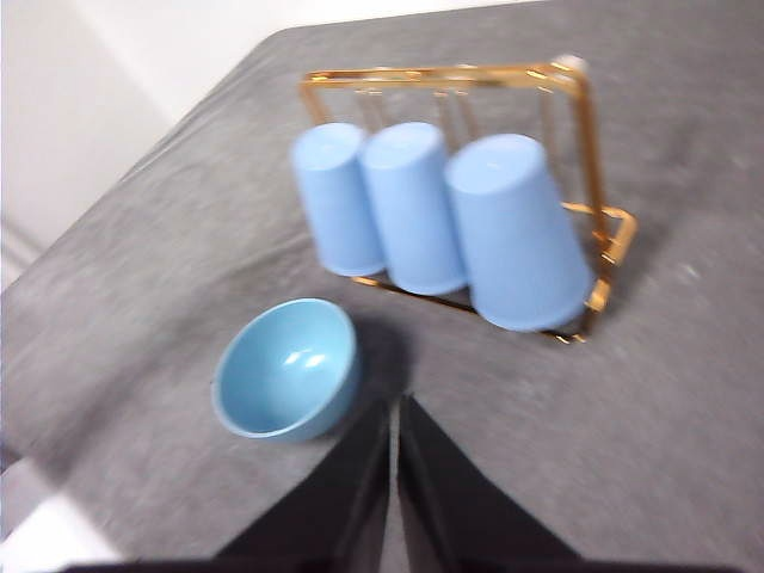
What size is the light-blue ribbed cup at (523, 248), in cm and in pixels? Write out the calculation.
Physical span ≈ 12.6 cm
Opposite edges: (500, 135), (540, 328)
Span in pixels = √((540 - 500)² + (328 - 135)²) = 197 px
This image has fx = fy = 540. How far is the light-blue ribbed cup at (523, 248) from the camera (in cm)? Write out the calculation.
Depth = focal length × physical span / span in pixels = 540 × 12.6 / 197 = 34.5 cm
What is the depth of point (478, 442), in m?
0.37
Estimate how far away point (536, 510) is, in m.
0.33
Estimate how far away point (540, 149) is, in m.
0.31
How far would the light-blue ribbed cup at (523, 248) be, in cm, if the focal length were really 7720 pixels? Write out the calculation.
Depth = focal length × physical span / span in pixels = 7720 × 12.6 / 197 = 493.8 cm
